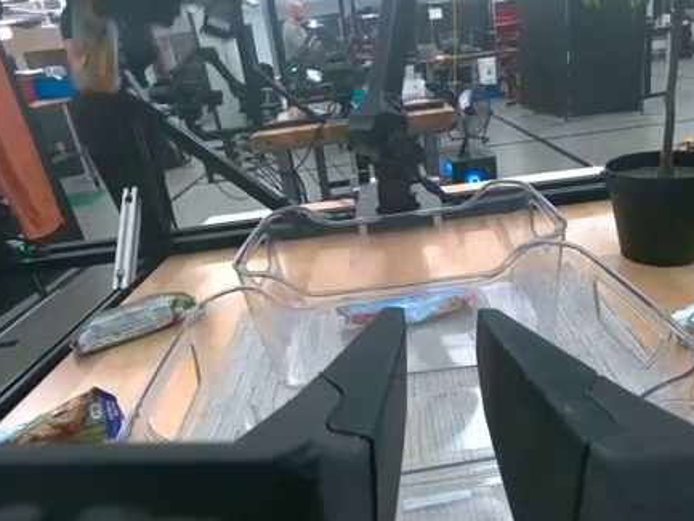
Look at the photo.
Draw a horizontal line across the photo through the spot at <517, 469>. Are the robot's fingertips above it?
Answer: Yes.
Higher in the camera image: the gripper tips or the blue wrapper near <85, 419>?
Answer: The gripper tips.
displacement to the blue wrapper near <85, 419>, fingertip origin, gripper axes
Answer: 23.4 cm to the left, 18.4 cm down and 19.9 cm forward.
